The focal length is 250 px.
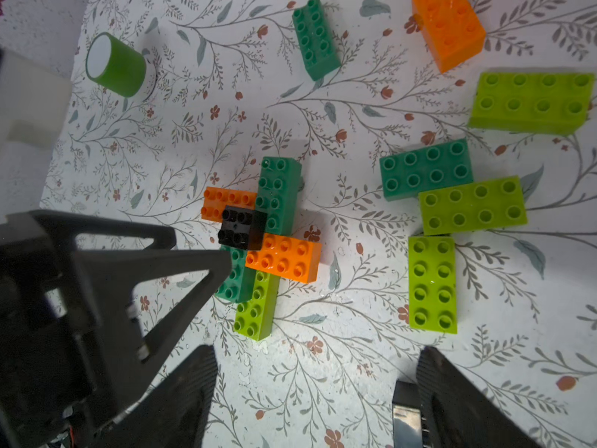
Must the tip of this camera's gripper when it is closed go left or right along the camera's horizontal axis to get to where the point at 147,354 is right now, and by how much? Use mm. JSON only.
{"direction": "left", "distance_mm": 78}

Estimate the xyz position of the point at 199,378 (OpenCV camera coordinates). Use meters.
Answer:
(-0.033, 0.049, 0.089)

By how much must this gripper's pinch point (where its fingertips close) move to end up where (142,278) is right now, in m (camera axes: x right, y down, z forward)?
(-0.081, -0.025, 0.028)

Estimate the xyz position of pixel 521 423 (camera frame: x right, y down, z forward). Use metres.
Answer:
(0.153, 0.128, 0.163)

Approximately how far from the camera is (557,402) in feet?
0.51

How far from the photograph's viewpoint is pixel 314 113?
0.840ft

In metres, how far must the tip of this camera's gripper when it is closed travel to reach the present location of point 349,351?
0.14

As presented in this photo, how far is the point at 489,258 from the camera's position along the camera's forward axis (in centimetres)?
17.7

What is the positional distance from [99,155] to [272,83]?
0.34 meters

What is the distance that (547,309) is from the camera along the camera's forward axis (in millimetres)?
160

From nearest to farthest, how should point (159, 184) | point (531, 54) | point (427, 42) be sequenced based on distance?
point (531, 54) < point (427, 42) < point (159, 184)

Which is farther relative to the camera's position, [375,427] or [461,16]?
[375,427]

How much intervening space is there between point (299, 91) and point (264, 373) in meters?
0.28

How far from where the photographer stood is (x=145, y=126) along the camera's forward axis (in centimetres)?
38.4

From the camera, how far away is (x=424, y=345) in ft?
0.64

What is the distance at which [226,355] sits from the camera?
283mm

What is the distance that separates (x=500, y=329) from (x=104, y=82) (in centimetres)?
50.6

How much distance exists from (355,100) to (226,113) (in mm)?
162

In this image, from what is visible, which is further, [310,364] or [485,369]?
[310,364]

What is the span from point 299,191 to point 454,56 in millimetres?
168

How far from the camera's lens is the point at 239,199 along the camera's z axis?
0.803 ft

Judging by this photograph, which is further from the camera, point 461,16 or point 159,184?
point 159,184

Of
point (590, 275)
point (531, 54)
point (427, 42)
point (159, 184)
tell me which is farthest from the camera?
point (159, 184)

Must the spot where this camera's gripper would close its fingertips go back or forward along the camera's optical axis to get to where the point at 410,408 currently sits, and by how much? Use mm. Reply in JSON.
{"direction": "forward", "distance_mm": 70}

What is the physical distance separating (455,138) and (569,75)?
0.234 feet

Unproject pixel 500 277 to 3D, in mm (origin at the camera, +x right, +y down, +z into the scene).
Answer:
(149, 37, 173)

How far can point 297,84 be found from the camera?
10.55 inches
